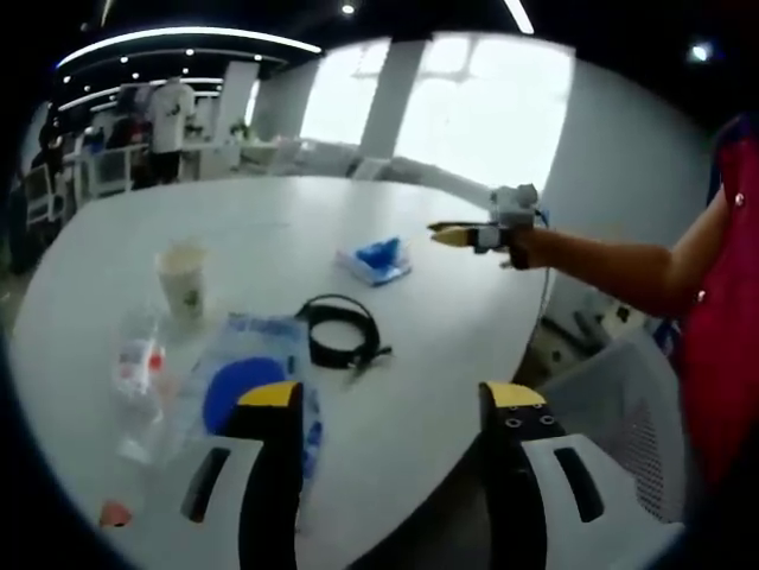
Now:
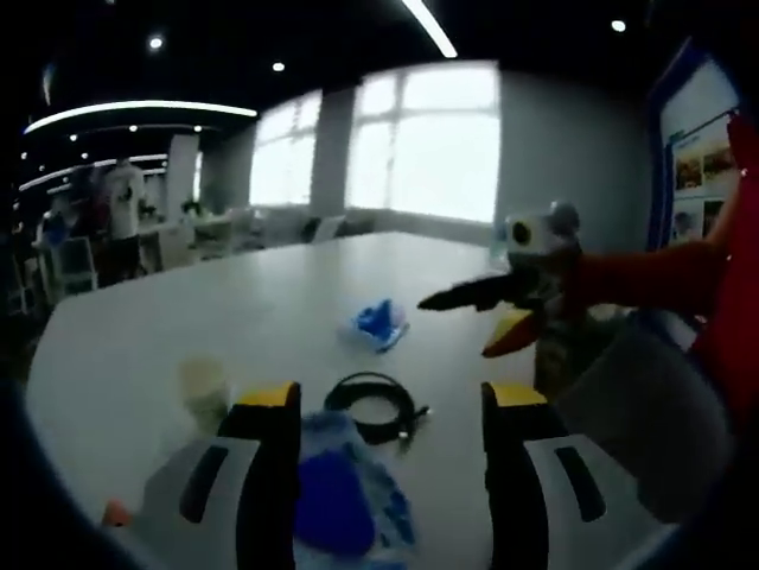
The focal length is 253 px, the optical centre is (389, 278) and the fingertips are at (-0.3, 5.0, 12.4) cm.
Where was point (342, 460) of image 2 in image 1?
[280, 370]
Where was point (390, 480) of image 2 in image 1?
[317, 406]
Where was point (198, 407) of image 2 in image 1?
[171, 289]
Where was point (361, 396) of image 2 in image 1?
[332, 318]
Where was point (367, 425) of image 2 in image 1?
[322, 347]
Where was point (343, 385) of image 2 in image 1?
[315, 303]
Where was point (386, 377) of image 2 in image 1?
[362, 307]
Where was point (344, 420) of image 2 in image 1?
[299, 334]
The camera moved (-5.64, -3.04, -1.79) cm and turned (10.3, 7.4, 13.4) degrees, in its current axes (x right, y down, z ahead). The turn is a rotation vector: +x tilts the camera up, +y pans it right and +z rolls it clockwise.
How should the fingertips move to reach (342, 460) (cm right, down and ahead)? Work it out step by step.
Match in image 1: (280, 370)
Lens distortion: noticeable, but triangulation still works here
With the camera's turn undone = (280, 370) rotated by (-10.3, -7.4, -13.4) degrees = (260, 466)
Disparity in x = 260 - 342 = -82 px
Pixels from centre = 260 - 389 = -129 px
Depth = (focal length * move right - pixels from centre * move ahead) / disparity = (253 * (-5.64) - (-129) * (-1.79)) / (-82) = (-1426.92 - 230.91) / (-82) = -1657.83 / (-82) = 20.2 cm
Right of the camera: about -4.7 cm
Down from the camera: about 18.2 cm
Offset = (right, down, depth) - fingertips = (-4.7, 18.2, 20.2) - (-0.3, 5.0, 12.4) = (-4.4, 13.2, 7.8) cm
Between the fingers? no
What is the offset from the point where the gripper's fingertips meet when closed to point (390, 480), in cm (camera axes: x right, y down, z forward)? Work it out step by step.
Match in image 1: (317, 406)
Lens distortion: too large to triangulate
Depth: about 18.3 cm
Right of the camera: about 0.1 cm
Down from the camera: about 19.1 cm
Offset = (right, down, depth) - fingertips = (0.1, 19.1, 18.3) - (-0.3, 5.0, 12.4) = (0.4, 14.1, 5.9) cm
Between the fingers? no
